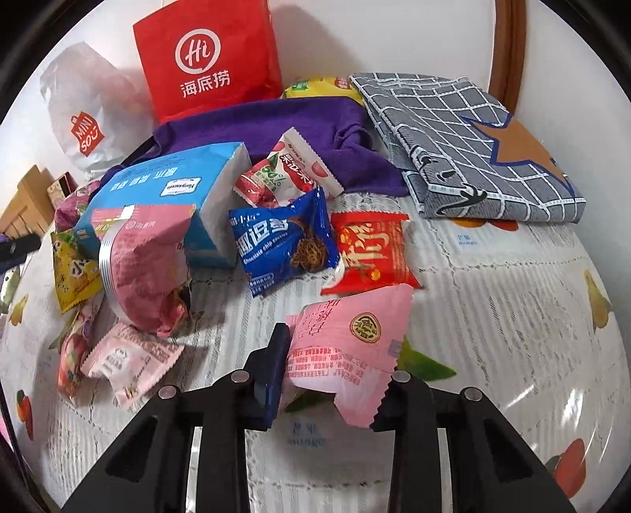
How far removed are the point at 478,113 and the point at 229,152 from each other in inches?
14.35

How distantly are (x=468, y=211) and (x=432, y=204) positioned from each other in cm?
3.3

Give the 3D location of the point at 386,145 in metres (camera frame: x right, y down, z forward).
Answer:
(0.074, -0.138, 0.240)

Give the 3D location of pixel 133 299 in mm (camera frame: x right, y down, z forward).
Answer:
(-97, 16, 98)

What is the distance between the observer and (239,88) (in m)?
0.290

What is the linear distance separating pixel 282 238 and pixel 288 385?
3.20 inches

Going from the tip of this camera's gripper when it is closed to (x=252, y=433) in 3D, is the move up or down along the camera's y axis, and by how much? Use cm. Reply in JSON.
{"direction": "down", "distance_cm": 4.3}

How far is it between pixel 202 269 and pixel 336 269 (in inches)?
3.80

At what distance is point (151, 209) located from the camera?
0.342 feet

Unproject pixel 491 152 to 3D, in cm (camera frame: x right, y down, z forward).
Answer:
(21.0, -14.3, 21.8)

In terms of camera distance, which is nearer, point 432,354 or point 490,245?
point 432,354

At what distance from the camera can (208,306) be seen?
143mm

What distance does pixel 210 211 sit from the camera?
4.91 inches

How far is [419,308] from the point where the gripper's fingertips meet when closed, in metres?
0.059

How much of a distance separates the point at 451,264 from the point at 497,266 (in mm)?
42

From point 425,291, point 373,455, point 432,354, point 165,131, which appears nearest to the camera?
point 373,455

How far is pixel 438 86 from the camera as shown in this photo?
29.1 centimetres

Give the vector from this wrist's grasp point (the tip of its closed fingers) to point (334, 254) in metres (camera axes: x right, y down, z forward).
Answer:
(0.007, -0.045, 0.022)

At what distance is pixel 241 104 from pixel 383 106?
0.766 feet

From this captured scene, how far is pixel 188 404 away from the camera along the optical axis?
0.062 metres

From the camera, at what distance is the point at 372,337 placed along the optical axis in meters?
0.076

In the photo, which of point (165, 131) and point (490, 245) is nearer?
point (490, 245)

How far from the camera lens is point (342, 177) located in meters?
0.190

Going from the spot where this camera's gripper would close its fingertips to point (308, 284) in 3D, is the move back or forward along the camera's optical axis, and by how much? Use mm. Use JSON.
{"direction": "forward", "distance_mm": 19}

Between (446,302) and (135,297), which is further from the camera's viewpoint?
(446,302)

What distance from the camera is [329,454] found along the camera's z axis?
8.7 cm

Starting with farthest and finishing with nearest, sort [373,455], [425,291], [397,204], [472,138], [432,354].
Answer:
1. [472,138]
2. [397,204]
3. [425,291]
4. [432,354]
5. [373,455]
